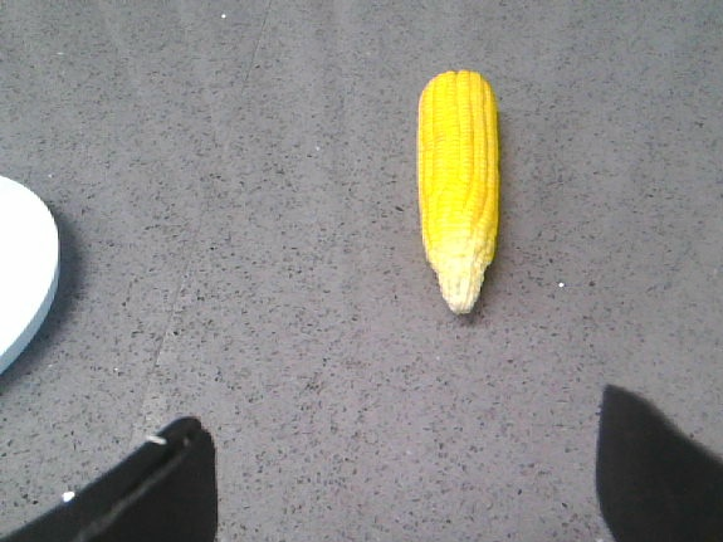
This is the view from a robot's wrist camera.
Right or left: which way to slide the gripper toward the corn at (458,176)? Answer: right
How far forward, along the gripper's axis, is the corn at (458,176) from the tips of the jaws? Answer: ~24.8 cm
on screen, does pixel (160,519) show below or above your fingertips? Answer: below
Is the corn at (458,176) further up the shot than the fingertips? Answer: yes
